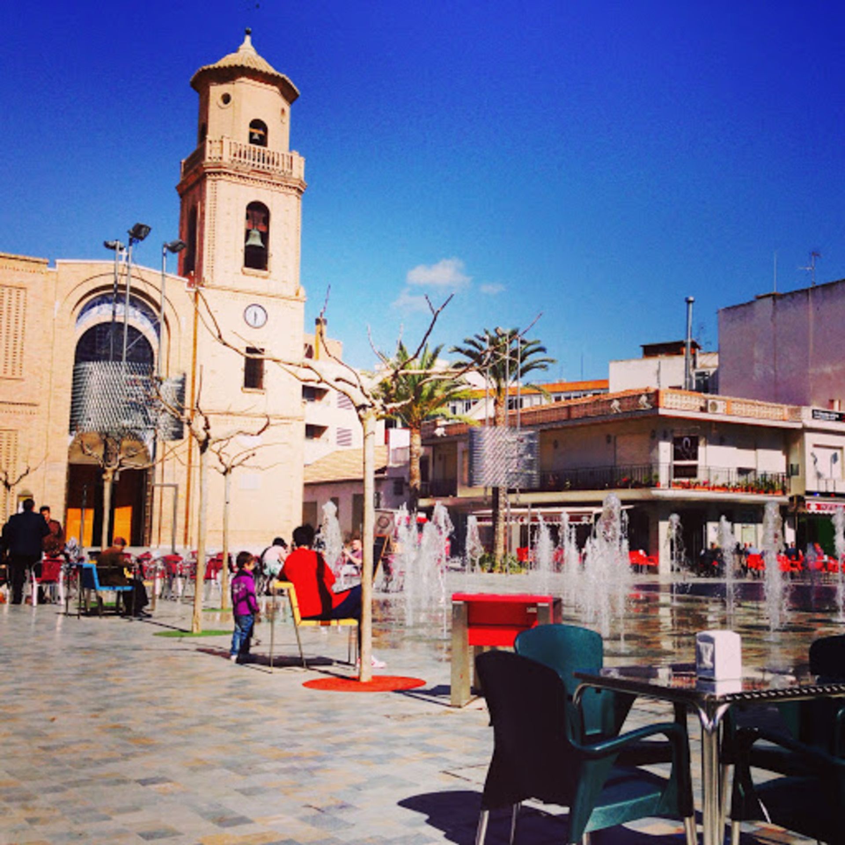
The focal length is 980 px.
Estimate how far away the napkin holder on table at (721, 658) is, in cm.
364.3
